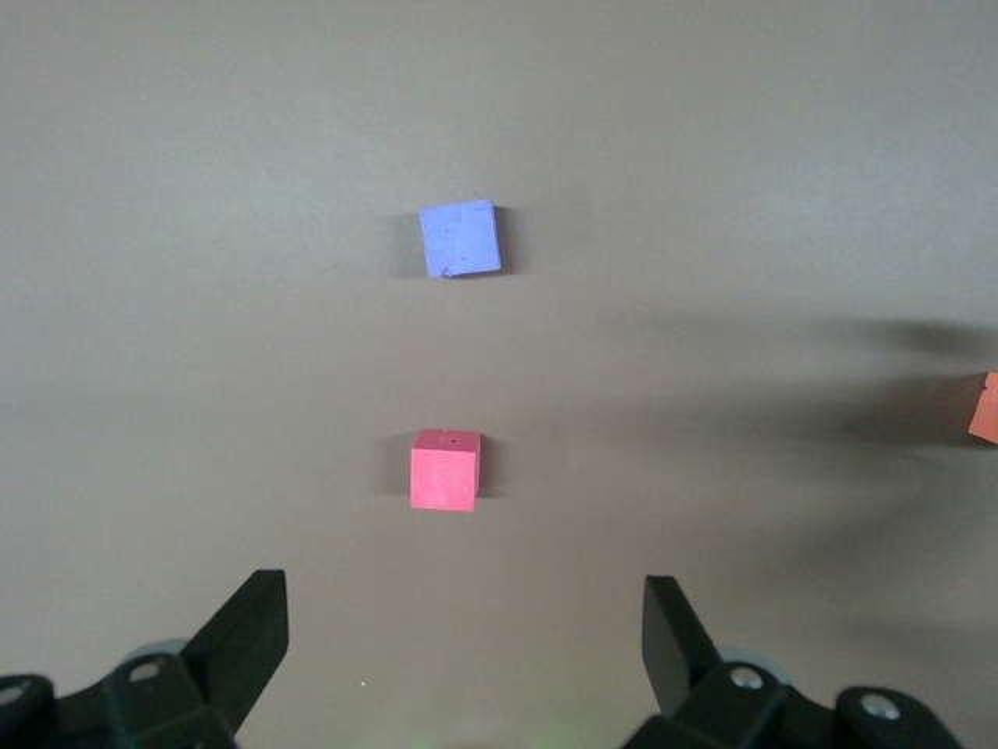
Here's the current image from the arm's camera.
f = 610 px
Align with the pinkish-red block at (445, 453): left or right?
Options: left | right
left

How should I move, left or right, to get my gripper in line with the purple-blue block at (459, 230)?
Options: right | left
left

How far must I push the gripper forward so the fingertips line up with the pinkish-red block at (445, 453)?
Options: 251 millimeters | 597 millimeters | 921 millimeters | 387 millimeters
387 millimeters

Report the distance the purple-blue block at (459, 230) lies ahead of the fingertips along the gripper's heading.
Options: 1472 millimeters | 730 millimeters | 2968 millimeters | 362 millimeters
362 millimeters

